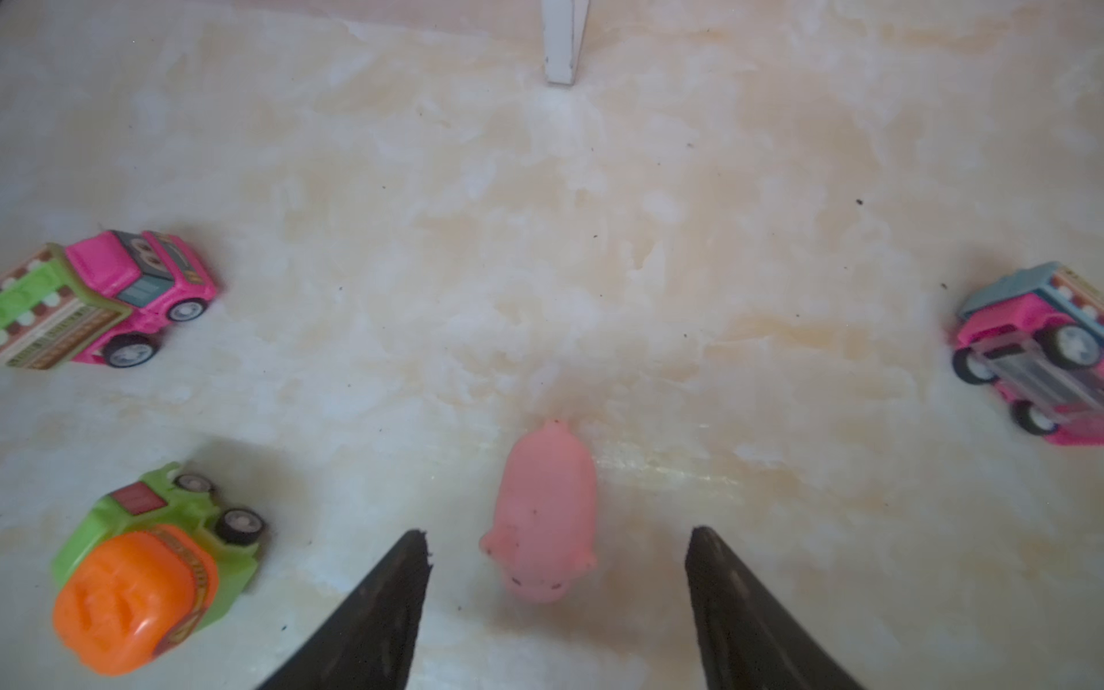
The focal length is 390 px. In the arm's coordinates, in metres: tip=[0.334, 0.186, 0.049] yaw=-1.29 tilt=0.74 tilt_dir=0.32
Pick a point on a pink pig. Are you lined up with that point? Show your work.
Pink pig: pixel (538, 542)
Where the gripper would land if lowered straight down: (554, 536)
Offset right in the picture: about -0.005 m
Offset up in the picture: about -0.002 m
Picture right, in the arm's axes = (cos(yaw), sin(yaw)) = (cos(-1.29), sin(-1.29)) = (0.277, -0.961)
Picture up, in the arm's axes = (-sin(yaw), cos(yaw)) = (0.961, 0.277)
Move = offset right * picture right + offset up * picture up = -0.005 * (0.277, -0.961) + (-0.002) * (0.961, 0.277) = (-0.003, 0.004) m
Goal = tip + move = (0.334, 0.186) + (-0.003, 0.004) = (0.331, 0.190) m
Length of the move = sqrt((-0.003)^2 + 0.004^2) = 0.005 m
Lined up (within 0.02 m)? 0.005 < 0.02, so yes
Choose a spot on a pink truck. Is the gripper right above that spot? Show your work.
Pink truck: pixel (121, 271)
Where the gripper would land if lowered straight down: (554, 536)
Offset right in the picture: about -0.139 m
Offset up in the picture: about 0.072 m
Picture right, in the arm's axes = (cos(yaw), sin(yaw)) = (cos(-1.29), sin(-1.29)) = (0.277, -0.961)
Picture up, in the arm's axes = (-sin(yaw), cos(yaw)) = (0.961, 0.277)
Move = offset right * picture right + offset up * picture up = -0.139 * (0.277, -0.961) + 0.072 * (0.961, 0.277) = (0.031, 0.154) m
Goal = tip + move = (0.334, 0.186) + (0.031, 0.154) = (0.365, 0.340) m
Length of the move = sqrt(0.031^2 + 0.154^2) = 0.157 m
Lined up (within 0.02 m)? 0.157 >= 0.02, so no
